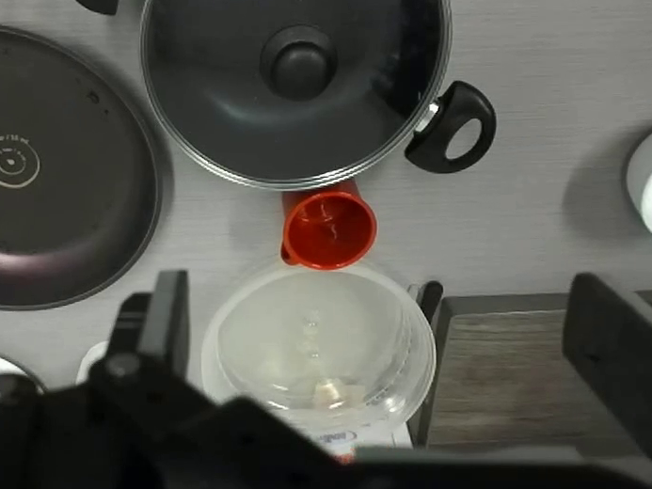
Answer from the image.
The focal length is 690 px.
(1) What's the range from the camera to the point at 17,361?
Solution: Approximately 821 millimetres
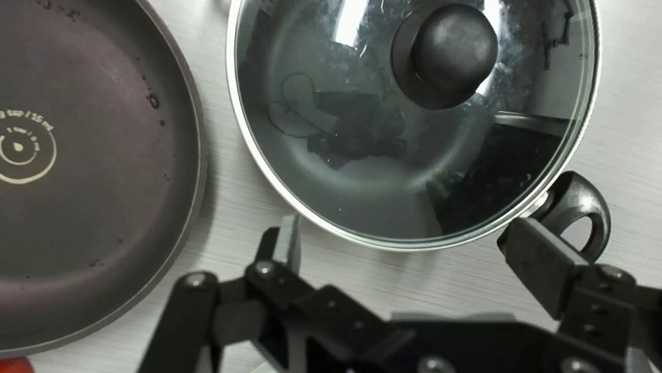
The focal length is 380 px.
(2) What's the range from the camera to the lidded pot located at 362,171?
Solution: Approximately 356 millimetres
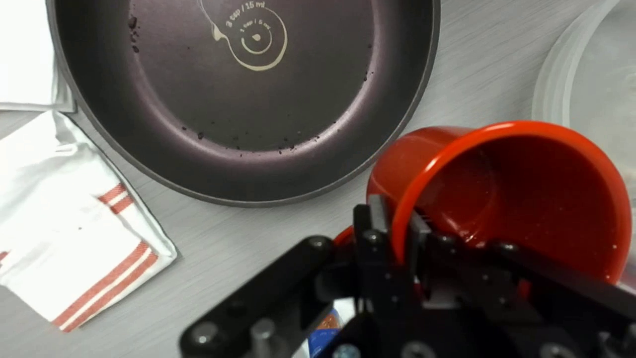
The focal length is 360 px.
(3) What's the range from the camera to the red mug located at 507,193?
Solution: Approximately 200 millimetres
